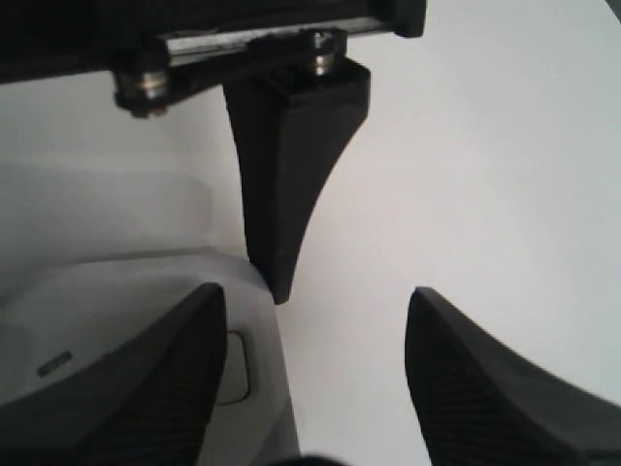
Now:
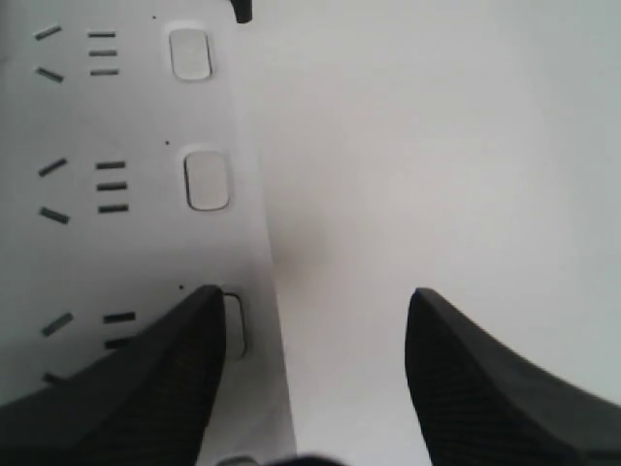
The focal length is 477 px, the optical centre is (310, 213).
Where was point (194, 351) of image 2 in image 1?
on the gripper
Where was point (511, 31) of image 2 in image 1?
[560, 270]
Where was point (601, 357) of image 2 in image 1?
out of view
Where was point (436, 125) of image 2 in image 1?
hidden
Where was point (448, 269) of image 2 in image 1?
out of view
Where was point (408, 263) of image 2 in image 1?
out of view
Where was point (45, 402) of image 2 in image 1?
on the gripper
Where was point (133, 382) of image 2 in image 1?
on the gripper
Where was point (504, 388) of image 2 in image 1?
on the gripper
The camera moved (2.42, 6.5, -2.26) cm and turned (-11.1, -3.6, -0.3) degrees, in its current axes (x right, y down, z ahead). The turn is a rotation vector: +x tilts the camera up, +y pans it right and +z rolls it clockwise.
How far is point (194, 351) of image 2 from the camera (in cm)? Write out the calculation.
In image 1: it moves with the camera, so can't triangulate
Estimated depth ≈ 9.5 cm
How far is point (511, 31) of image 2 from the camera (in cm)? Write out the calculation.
In image 1: (560, 270)
Lens distortion: small
With the camera's turn undone = (560, 270) rotated by (11.1, 3.6, 0.3) degrees = (598, 179)
Shift in y = 179 - 31 = 148 px
Pixels from centre = 179 - 213 = -34 px
Depth = (focal length × move down - pixels from centre × move ahead) / shift = (477 × 6.5 - (-34) × (-2.26)) / 148 = (3100.5 - 76.84) / 148 = 3023.66 / 148 = 20.4 cm
